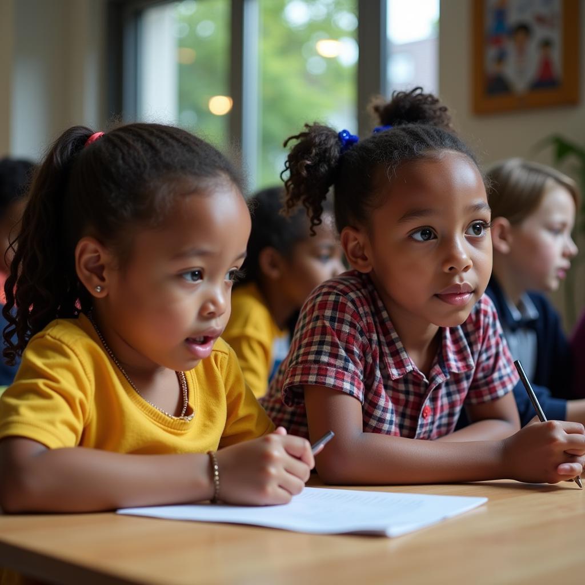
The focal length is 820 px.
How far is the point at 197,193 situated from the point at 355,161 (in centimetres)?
43

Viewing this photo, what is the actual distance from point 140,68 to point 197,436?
442cm

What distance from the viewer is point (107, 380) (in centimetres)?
94

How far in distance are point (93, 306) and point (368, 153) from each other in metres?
0.50

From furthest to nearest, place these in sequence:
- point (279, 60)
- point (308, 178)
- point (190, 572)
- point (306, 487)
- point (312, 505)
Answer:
point (279, 60) → point (308, 178) → point (306, 487) → point (312, 505) → point (190, 572)

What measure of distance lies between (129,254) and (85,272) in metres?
0.06

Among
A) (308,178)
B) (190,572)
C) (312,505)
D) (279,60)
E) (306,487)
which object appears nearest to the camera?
(190,572)

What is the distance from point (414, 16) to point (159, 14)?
6.57 ft

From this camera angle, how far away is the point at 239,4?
4.30 m

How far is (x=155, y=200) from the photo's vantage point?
3.03 feet

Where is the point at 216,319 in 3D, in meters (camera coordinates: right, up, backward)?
(-0.09, -0.03, -0.94)

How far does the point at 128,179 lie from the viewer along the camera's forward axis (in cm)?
94

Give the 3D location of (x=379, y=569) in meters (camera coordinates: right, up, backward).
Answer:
(0.06, -0.20, -0.60)

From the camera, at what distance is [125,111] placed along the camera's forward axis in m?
4.96

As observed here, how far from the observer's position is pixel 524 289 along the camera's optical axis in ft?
6.87

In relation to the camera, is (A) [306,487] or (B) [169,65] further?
(B) [169,65]

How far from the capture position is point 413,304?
1.18 meters

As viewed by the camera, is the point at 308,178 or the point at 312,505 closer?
the point at 312,505

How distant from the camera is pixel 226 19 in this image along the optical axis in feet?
14.6

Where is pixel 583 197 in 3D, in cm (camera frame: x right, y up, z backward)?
(97, 32, -275)

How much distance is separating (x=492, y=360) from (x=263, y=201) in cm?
124

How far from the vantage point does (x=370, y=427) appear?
1174mm

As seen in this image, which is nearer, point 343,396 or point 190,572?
point 190,572
